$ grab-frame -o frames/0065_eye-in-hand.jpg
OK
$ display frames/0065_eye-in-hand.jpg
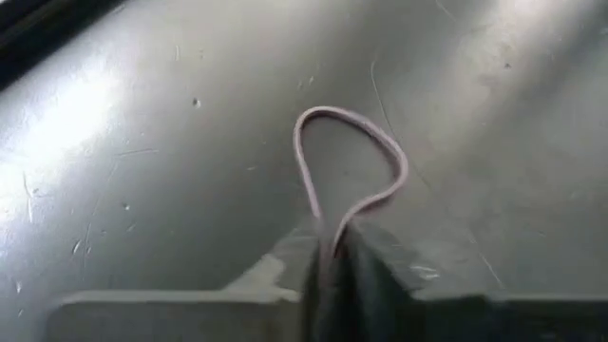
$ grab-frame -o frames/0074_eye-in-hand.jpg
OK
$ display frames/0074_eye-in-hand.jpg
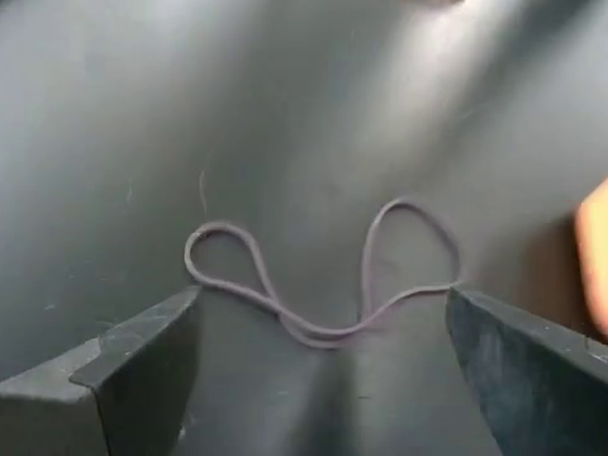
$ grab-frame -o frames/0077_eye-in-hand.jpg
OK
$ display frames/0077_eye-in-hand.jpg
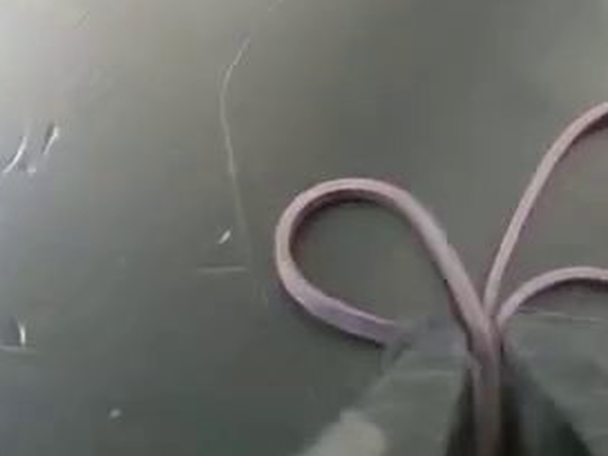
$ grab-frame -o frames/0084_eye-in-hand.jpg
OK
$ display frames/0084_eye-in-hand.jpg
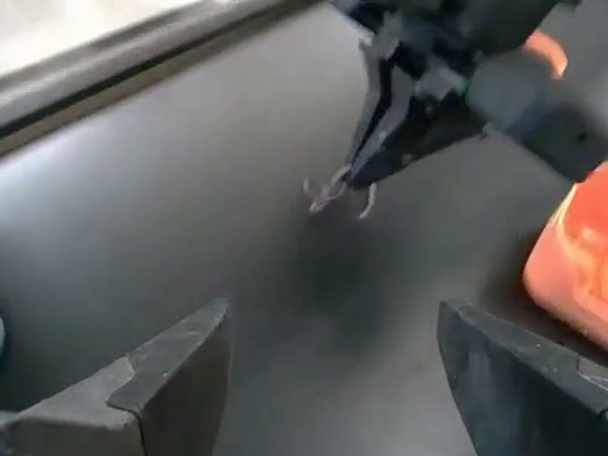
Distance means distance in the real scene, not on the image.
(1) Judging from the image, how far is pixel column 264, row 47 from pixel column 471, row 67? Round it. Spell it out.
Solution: ten inches
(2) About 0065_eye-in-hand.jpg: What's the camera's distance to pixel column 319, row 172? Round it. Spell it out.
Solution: three inches
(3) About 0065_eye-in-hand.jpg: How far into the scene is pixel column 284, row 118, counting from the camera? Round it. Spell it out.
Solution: four inches
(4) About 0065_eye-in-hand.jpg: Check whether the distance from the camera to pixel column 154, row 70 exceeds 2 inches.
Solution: yes
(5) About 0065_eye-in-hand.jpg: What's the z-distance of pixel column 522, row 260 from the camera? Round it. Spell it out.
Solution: three inches
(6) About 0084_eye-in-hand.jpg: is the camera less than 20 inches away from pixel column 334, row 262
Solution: yes
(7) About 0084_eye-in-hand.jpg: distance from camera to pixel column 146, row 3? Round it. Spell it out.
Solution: seventy-one inches
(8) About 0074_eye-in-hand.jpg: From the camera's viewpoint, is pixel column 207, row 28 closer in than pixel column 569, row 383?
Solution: no
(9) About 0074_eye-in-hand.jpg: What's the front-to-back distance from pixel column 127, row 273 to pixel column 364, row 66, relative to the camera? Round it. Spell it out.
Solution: three inches
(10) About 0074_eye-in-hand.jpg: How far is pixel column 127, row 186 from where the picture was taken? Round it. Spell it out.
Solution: six inches
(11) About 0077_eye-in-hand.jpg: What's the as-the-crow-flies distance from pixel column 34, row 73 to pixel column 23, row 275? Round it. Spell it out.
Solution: one inch
